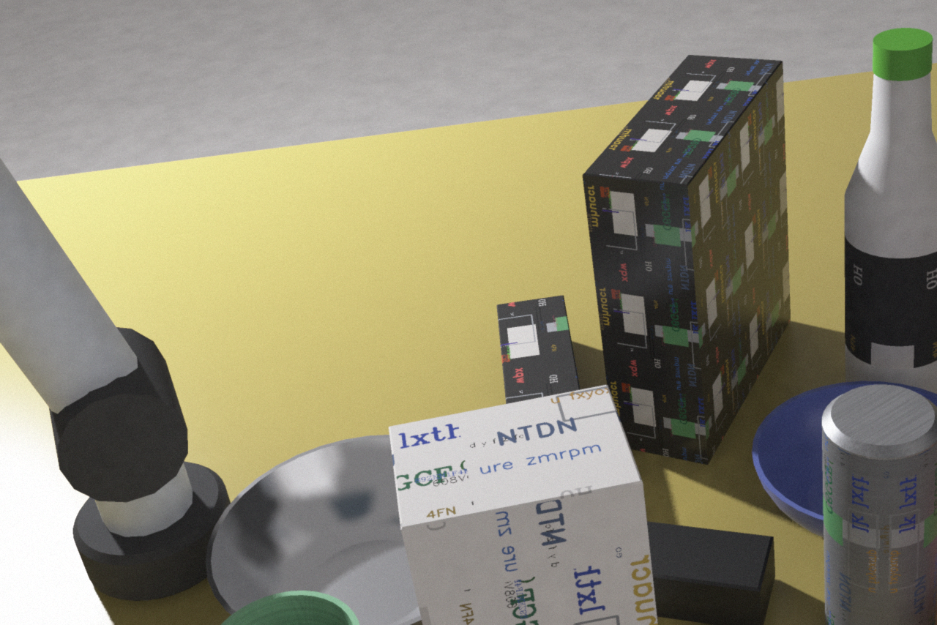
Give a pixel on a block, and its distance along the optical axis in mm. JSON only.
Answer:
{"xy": [711, 574], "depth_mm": 711}

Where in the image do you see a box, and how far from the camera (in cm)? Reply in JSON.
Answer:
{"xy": [692, 252], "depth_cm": 75.1}

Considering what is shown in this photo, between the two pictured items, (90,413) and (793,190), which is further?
(793,190)

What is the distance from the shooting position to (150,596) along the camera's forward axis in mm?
796

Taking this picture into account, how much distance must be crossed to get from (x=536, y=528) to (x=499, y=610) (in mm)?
46

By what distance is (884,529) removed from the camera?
0.64 meters

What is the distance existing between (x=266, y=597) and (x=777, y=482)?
292 mm

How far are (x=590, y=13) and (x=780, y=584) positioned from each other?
293.9 centimetres

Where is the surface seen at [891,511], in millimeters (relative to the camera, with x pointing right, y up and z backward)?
(190, -89, -631)

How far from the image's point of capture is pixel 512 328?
916 millimetres

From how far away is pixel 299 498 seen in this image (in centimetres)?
82.0

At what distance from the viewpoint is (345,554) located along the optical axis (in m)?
0.81

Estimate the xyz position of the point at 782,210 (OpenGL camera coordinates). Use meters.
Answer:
(0.197, 0.064, -0.886)

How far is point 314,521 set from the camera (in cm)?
81.8

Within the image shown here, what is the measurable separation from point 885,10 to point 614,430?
2926 mm

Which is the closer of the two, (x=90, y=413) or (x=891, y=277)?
(x=90, y=413)

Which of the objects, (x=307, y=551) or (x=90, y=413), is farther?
(x=307, y=551)

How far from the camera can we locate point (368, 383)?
0.95m

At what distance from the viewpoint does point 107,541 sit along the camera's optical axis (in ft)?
2.61
